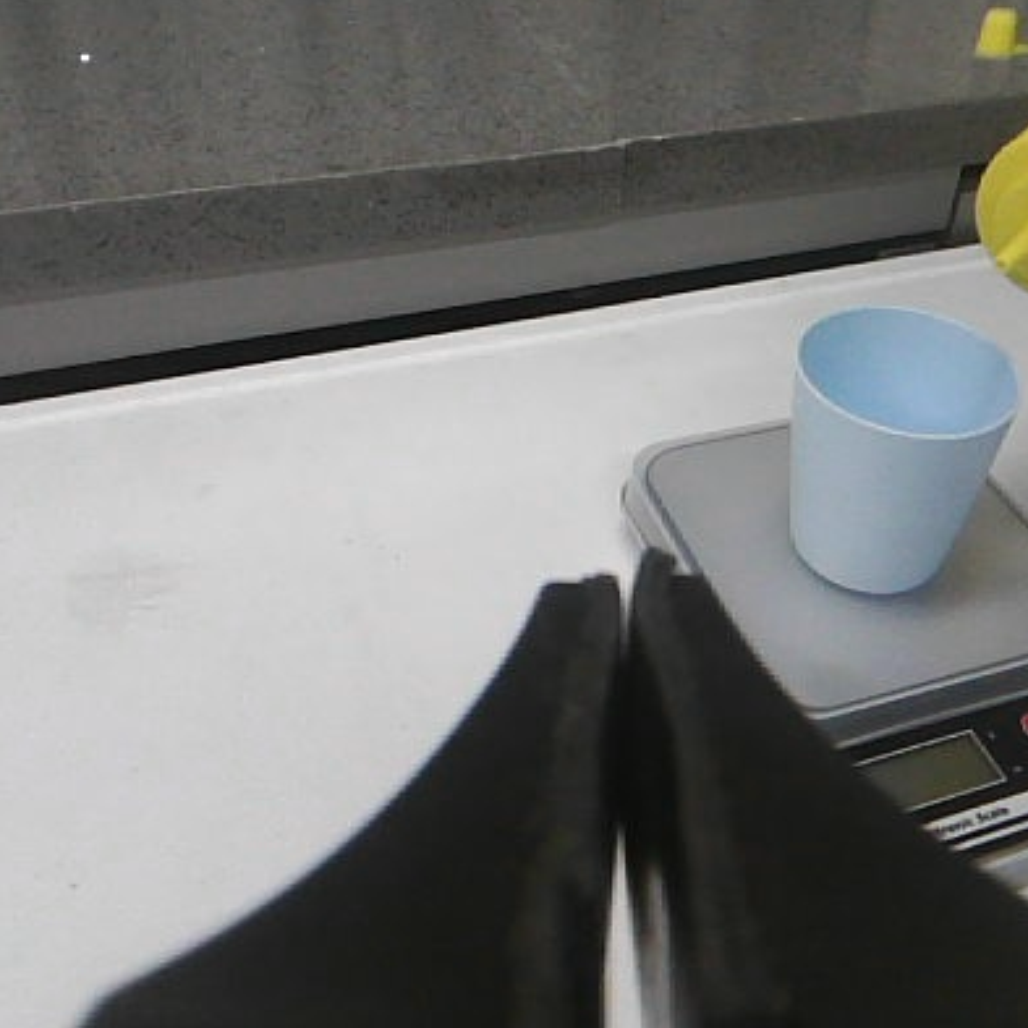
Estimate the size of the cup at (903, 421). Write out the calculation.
Physical size ≈ 9.8 cm
Opposite edges: (903, 309), (903, 589)
Size in the image = 589 - 309 = 280 px
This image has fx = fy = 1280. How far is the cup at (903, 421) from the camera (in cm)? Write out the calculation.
Distance from the camera = focal length * physical size / size in the image = 1280 * 9.8 / 280 = 44.8 cm
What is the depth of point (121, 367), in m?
0.59
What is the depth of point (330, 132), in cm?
59.5
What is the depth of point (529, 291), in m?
0.66
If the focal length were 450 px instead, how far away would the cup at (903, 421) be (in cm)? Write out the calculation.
Distance from the camera = focal length * physical size / size in the image = 450 * 9.8 / 280 = 15.8 cm
